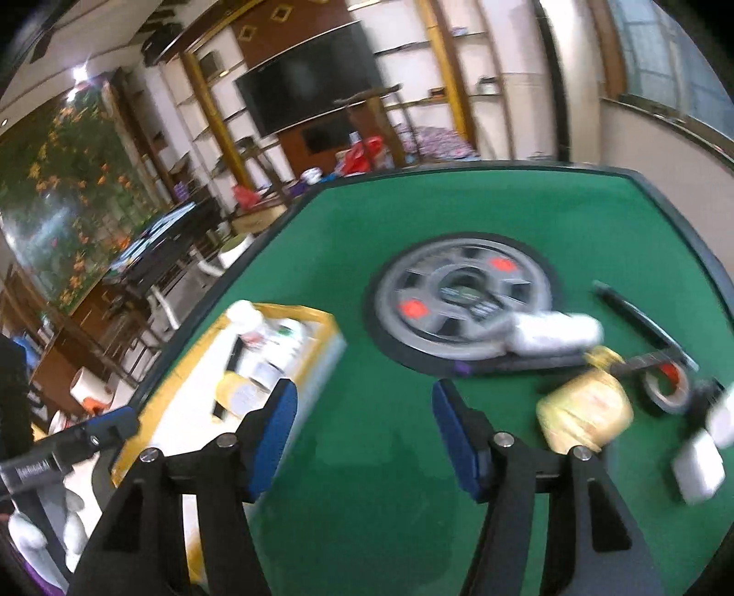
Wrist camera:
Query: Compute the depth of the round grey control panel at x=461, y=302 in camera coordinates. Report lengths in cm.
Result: 28.9 cm
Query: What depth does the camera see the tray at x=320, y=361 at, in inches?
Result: 10.3 in
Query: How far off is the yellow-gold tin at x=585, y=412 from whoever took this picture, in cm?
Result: 14.0 cm
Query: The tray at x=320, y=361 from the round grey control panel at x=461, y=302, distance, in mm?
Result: 158 mm
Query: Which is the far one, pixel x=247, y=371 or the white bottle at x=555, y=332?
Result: pixel x=247, y=371
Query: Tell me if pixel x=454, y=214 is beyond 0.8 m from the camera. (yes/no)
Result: no
